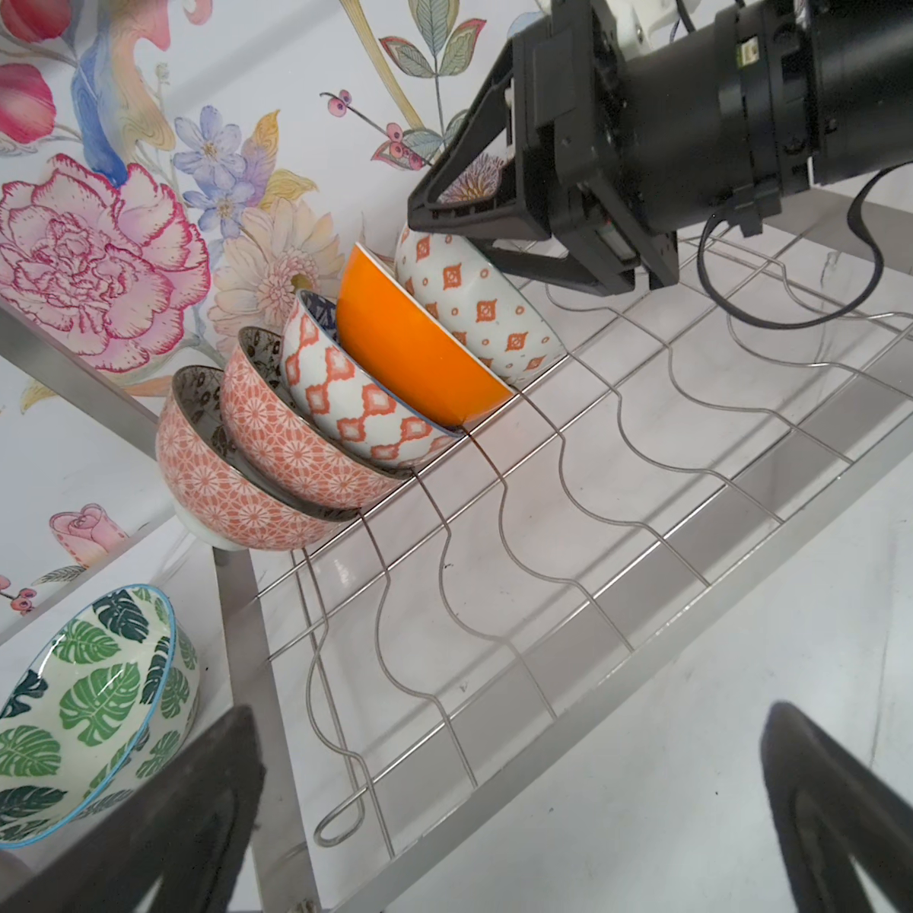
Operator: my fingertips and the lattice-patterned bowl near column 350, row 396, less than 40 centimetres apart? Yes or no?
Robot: Yes
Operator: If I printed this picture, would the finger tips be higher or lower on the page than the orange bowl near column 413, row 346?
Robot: Lower
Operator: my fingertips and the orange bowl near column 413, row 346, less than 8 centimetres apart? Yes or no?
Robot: No
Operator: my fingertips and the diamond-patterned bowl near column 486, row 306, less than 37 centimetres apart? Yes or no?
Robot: Yes
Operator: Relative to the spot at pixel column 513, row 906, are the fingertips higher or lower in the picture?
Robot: Higher
